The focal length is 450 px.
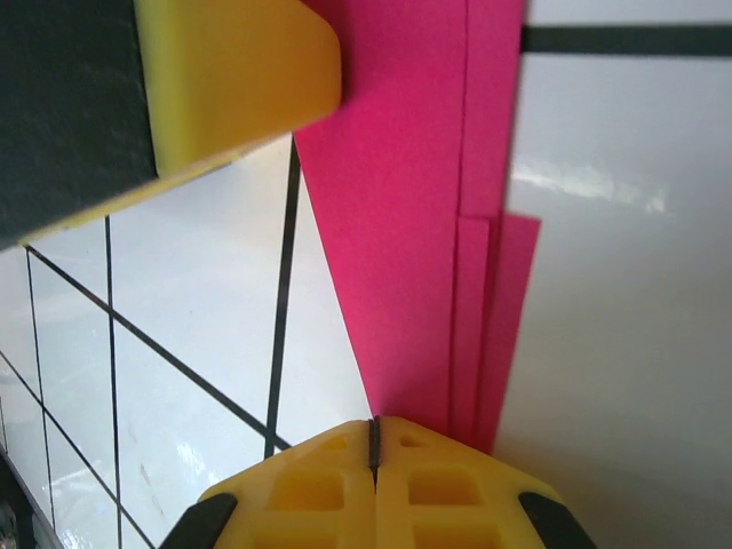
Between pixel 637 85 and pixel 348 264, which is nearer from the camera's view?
pixel 637 85

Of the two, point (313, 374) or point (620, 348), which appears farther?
point (313, 374)

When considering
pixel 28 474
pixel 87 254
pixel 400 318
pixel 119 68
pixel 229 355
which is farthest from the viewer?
pixel 28 474

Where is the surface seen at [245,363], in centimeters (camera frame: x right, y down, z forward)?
(-3.4, 2.4, 12.8)

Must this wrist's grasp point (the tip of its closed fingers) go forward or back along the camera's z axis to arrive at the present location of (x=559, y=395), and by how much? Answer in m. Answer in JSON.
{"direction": "back", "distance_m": 0.019}

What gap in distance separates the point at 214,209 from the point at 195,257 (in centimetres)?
1.9

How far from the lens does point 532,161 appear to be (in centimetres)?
7.0

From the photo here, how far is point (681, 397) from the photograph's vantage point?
0.063 meters

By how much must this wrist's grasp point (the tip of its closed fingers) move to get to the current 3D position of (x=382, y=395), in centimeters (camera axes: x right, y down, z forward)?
(0.2, -1.0, 0.3)

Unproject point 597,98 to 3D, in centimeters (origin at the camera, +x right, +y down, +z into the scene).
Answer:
(3.3, -2.6, 6.3)

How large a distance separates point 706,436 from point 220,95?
3.26 inches

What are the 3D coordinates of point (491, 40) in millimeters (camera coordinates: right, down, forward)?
(20, -37, 70)

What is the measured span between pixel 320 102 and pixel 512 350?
0.056 m

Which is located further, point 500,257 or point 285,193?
point 285,193

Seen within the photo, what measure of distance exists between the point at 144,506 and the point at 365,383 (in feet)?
0.508

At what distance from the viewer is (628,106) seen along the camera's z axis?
0.061 meters

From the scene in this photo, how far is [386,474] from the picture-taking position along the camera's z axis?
0.224ft

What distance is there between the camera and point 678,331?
0.203 feet

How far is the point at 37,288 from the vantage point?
24.0 centimetres

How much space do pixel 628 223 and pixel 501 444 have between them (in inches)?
1.73

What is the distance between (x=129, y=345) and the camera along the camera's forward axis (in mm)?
175

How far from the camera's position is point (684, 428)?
0.208 ft

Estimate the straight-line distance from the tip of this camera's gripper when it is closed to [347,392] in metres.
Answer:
0.015

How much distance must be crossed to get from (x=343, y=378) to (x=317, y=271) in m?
0.025

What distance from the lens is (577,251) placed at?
0.225ft

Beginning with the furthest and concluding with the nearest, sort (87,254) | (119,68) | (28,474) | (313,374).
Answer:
1. (28,474)
2. (87,254)
3. (313,374)
4. (119,68)

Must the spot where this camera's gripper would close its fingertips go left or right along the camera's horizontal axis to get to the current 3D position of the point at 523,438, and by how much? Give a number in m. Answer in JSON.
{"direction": "right", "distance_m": 0.026}
